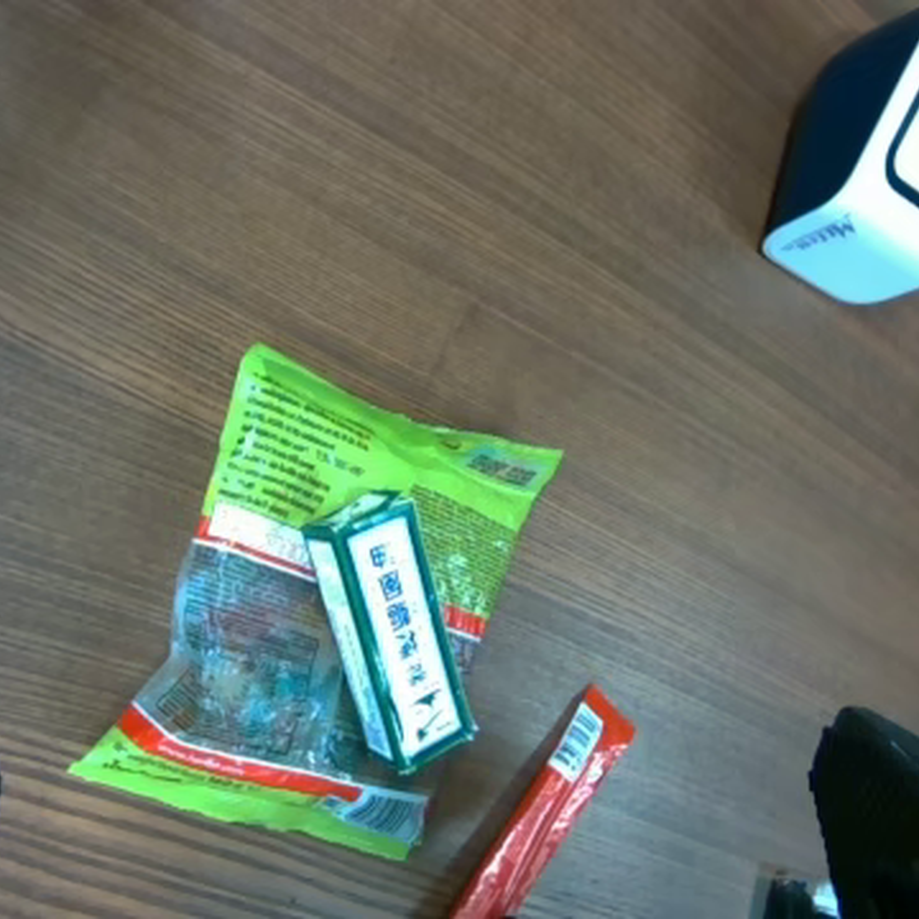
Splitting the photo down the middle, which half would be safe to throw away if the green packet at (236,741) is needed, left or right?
right
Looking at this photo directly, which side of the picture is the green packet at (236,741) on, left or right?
left
